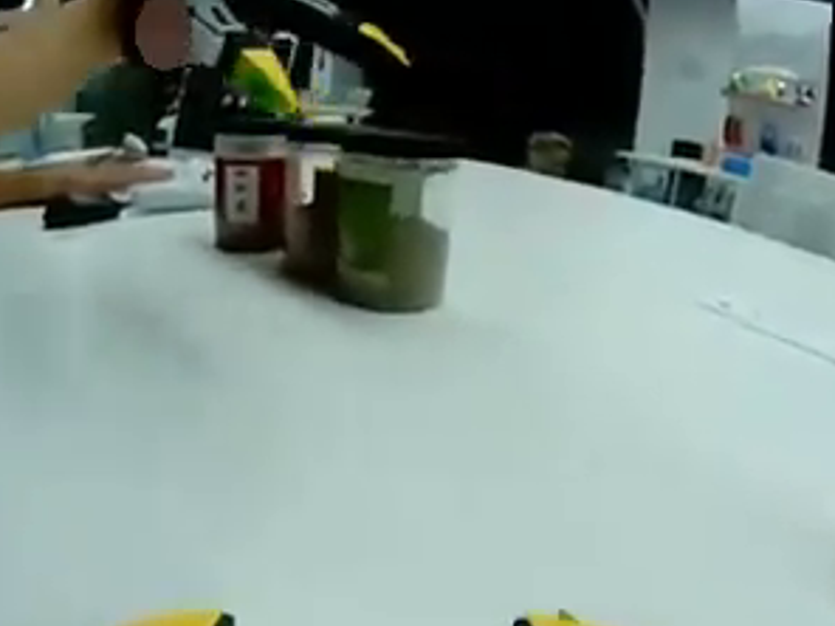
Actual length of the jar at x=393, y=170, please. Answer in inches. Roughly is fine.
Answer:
5 inches.
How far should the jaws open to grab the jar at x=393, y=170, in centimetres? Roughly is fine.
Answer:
8 centimetres.
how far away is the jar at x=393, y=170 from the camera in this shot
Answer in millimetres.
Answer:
382 millimetres.
